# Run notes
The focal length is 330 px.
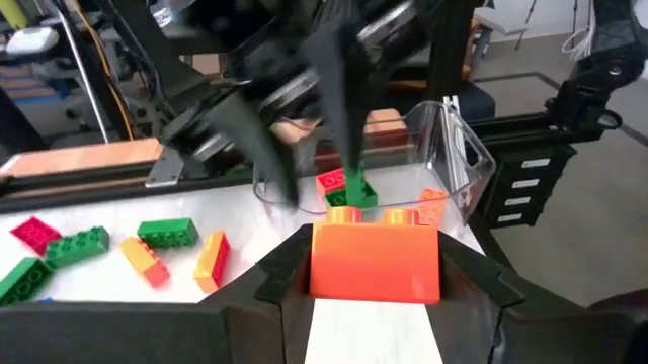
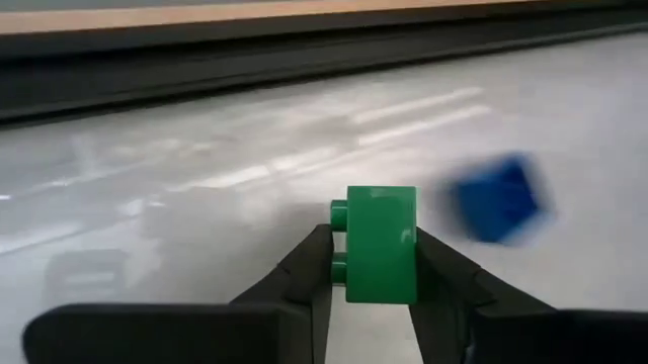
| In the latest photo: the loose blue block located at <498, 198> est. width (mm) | 35 |
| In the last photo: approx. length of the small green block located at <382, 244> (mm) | 31 |
